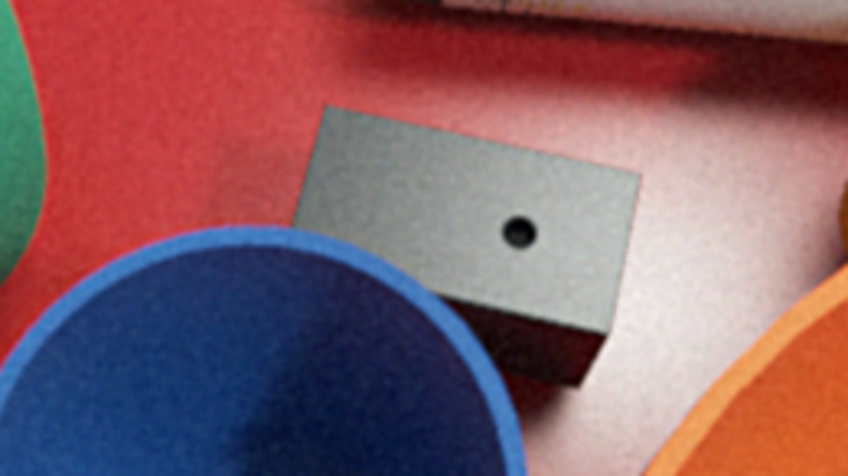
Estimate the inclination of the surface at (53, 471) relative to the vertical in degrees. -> 6
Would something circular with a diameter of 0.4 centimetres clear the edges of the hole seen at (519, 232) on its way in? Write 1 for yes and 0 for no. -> 1
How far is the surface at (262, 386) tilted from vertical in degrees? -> 12
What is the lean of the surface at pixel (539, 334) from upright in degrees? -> 1
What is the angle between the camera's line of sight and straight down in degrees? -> 18
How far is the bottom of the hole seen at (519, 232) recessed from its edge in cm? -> 1.0
